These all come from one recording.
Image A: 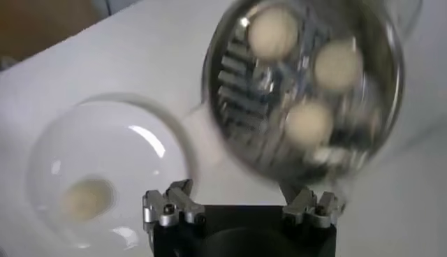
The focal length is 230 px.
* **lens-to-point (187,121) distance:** 50.5 centimetres.
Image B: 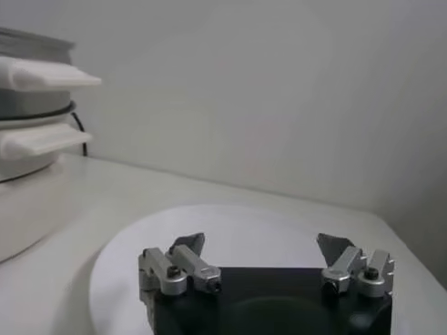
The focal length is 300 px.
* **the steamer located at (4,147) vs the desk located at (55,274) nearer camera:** The steamer.
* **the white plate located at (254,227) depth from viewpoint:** 43.3 centimetres.
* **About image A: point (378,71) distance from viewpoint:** 38.3 centimetres.
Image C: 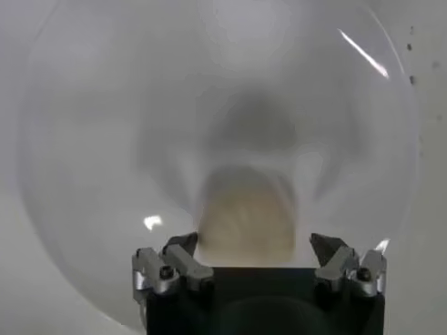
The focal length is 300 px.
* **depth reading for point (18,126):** 24.0 centimetres.
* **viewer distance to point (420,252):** 26.3 centimetres.
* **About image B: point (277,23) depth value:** 51.8 centimetres.
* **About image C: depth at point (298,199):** 25.3 centimetres.
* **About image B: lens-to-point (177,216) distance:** 40.8 centimetres.
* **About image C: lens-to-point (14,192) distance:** 24.3 centimetres.
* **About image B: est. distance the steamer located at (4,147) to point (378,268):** 29.8 centimetres.
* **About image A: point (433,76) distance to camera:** 59.4 centimetres.
